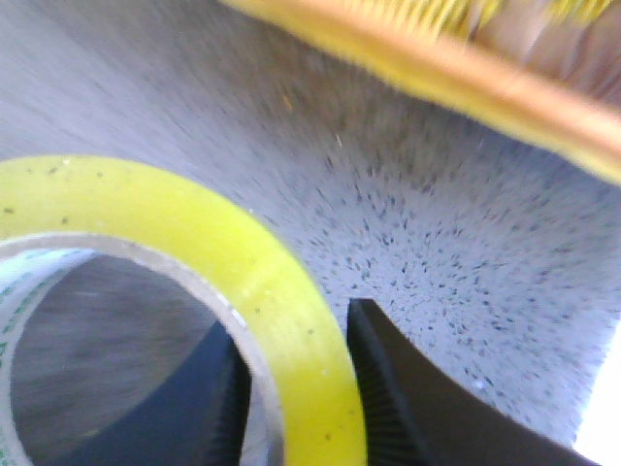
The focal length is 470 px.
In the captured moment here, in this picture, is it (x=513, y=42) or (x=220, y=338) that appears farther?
(x=513, y=42)

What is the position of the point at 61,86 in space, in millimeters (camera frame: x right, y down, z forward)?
(-125, -63, 241)

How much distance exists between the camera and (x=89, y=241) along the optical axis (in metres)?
0.085

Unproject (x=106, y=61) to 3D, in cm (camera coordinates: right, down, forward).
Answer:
(-10.3, -7.5, 24.0)

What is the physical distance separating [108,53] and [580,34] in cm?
22.0

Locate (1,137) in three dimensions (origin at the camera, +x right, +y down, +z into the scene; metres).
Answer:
(-0.155, -0.037, 0.239)

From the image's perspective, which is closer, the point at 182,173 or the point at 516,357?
the point at 516,357

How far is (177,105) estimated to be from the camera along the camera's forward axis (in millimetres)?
231

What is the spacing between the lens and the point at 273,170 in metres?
0.220

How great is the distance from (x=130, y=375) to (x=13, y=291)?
4.15 inches

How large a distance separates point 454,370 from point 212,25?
0.194 m

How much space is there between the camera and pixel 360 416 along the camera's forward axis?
3.53 inches

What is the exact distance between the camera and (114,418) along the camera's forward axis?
0.207m

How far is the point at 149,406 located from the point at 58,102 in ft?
0.698

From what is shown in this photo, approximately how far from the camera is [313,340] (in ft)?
0.294

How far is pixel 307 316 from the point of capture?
0.297 ft

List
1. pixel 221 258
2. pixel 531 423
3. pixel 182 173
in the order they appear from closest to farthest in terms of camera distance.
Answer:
pixel 221 258 → pixel 531 423 → pixel 182 173

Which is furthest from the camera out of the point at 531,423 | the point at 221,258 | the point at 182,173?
the point at 182,173

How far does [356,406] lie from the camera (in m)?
0.090

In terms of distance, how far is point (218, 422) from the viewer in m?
0.072

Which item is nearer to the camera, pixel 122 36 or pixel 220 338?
pixel 220 338

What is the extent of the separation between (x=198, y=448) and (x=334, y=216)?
0.155 meters

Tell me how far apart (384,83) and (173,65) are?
0.103 metres
